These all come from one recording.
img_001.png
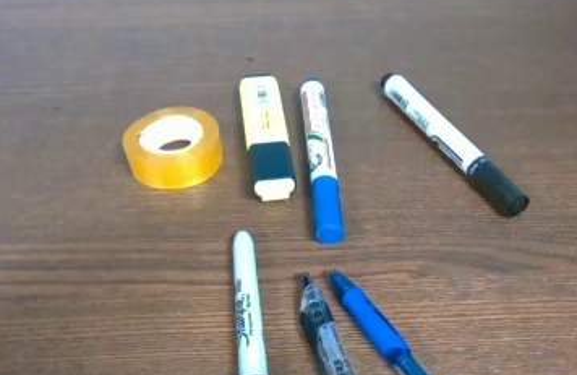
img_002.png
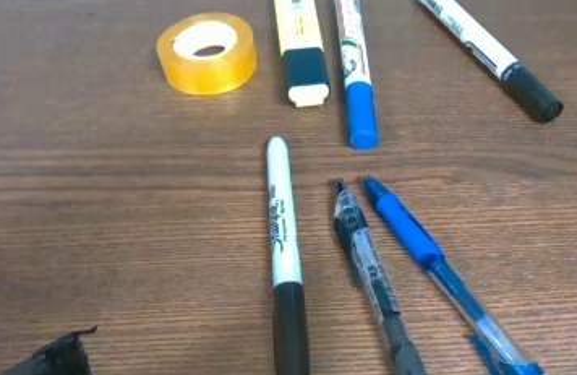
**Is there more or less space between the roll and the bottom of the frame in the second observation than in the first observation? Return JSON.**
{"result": "more"}

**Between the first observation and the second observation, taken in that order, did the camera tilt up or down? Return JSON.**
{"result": "down"}

